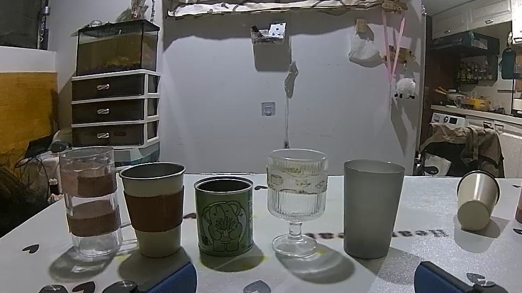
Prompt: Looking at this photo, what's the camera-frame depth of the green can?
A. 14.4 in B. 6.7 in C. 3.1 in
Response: A

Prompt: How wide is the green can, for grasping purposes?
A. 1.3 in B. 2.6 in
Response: B

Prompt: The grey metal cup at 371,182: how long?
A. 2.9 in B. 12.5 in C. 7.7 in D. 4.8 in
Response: D

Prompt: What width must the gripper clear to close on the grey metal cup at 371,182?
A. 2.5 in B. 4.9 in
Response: A

